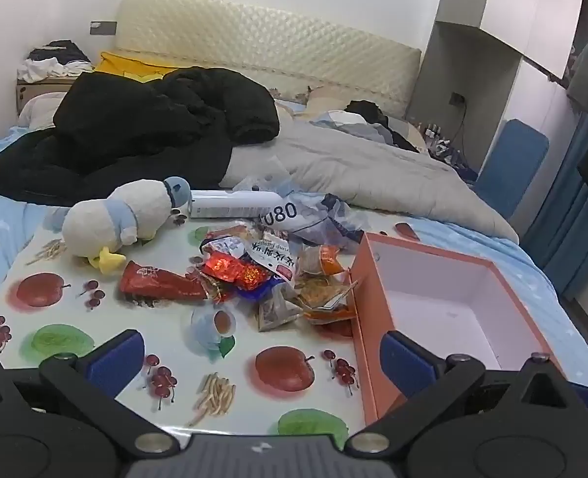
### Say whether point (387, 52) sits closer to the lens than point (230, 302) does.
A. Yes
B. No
B. No

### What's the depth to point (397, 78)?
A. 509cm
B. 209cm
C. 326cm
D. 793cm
B. 209cm

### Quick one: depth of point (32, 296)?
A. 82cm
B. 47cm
B. 47cm

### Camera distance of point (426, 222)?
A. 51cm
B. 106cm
B. 106cm

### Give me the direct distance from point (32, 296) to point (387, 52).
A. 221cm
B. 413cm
A. 221cm

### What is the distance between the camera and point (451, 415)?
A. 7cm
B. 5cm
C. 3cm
A. 7cm

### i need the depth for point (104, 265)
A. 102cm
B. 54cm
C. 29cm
B. 54cm

